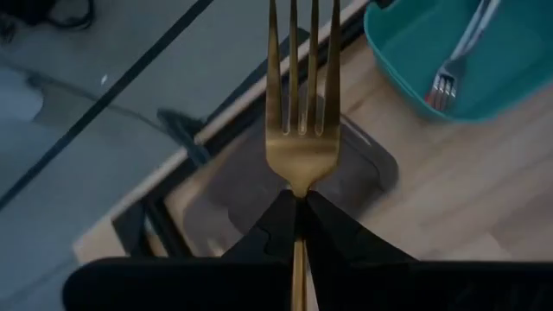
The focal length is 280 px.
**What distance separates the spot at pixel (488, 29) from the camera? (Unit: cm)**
29.5 centimetres

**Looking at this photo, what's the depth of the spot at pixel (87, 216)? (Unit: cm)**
152.9 centimetres

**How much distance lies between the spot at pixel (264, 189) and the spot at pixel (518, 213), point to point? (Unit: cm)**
26.6 centimetres

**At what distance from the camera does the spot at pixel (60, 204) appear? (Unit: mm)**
1598 millimetres

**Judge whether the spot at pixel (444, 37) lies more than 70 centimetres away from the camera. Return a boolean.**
False

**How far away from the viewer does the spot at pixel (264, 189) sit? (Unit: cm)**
34.9 centimetres

